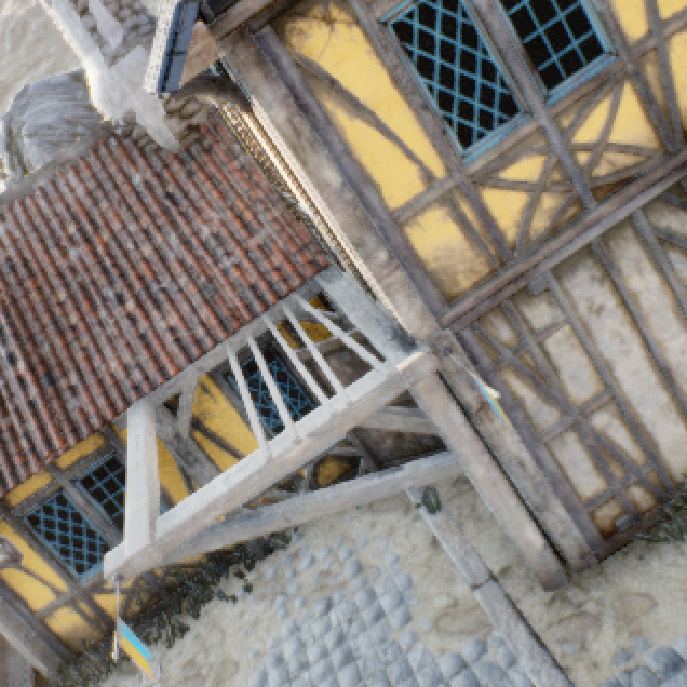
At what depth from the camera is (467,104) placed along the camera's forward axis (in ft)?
17.7

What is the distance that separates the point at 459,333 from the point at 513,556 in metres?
2.97

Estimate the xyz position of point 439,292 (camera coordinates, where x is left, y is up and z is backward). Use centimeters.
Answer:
(-74, 45, -592)

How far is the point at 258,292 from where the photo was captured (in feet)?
27.6

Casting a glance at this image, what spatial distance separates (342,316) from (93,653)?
5771 millimetres

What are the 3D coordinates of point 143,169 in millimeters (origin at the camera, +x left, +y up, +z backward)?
(2803, 2446, -9148)

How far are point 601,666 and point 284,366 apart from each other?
4.46 m

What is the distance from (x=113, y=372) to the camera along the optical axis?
849 cm

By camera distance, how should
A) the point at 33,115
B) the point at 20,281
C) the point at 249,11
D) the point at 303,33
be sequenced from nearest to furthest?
the point at 249,11 < the point at 303,33 < the point at 20,281 < the point at 33,115

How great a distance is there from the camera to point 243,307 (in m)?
8.35

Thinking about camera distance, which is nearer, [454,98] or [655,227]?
[454,98]

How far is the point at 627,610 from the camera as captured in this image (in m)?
6.95

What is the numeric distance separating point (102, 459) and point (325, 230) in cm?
459

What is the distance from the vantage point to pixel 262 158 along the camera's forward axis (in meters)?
7.38

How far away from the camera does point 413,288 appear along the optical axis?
5858mm

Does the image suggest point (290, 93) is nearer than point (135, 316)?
Yes

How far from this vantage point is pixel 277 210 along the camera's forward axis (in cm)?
866

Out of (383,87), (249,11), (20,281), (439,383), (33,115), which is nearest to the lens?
(249,11)

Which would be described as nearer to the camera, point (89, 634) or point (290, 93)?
point (290, 93)

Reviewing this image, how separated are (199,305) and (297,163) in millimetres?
3675

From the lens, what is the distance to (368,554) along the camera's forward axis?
891 centimetres

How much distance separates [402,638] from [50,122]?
1359cm

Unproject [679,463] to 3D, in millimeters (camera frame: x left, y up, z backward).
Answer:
(-2983, -1017, -7285)
